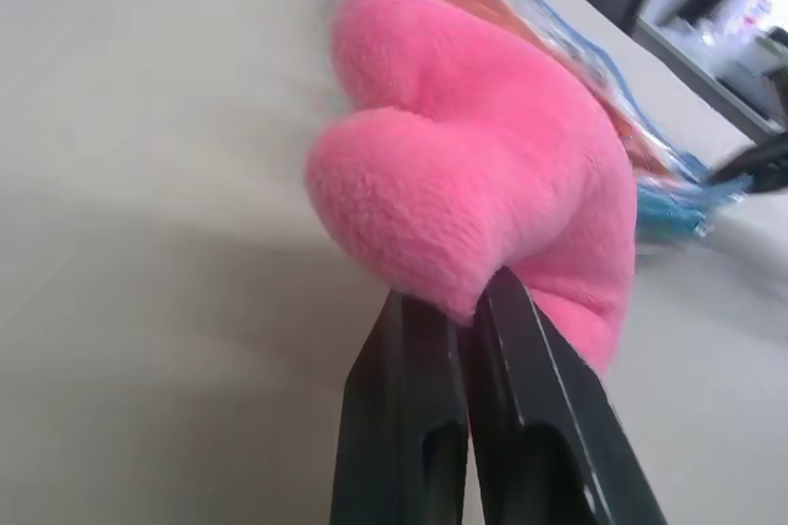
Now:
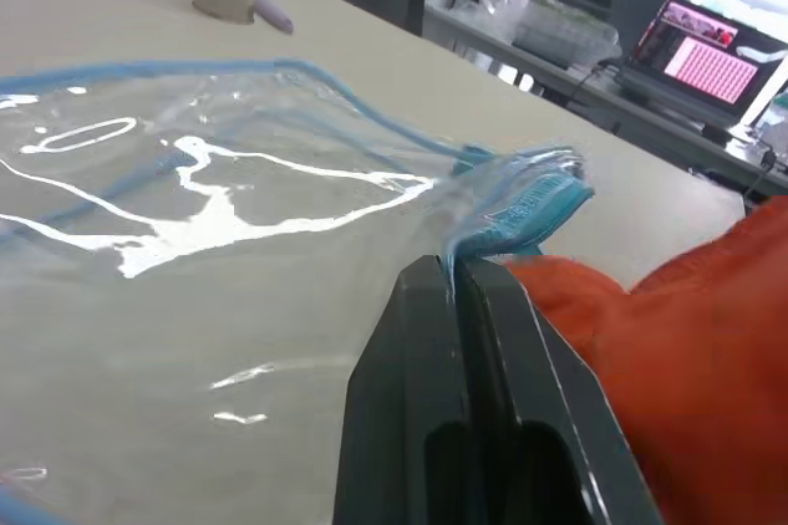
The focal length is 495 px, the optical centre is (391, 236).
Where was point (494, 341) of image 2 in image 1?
on the gripper
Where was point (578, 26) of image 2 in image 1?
out of view
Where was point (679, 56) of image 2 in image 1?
out of view
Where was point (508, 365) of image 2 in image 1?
on the gripper
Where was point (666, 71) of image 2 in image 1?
out of view
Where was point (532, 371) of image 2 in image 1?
on the gripper
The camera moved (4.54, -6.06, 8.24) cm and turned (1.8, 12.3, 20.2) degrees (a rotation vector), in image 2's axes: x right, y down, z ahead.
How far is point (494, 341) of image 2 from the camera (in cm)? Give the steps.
Match in image 1: it moves with the camera, so can't triangulate
Depth by eye ≈ 6.6 cm
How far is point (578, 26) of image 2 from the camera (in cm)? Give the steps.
Match in image 1: out of view, so can't triangulate
Depth by eye ≈ 113.3 cm
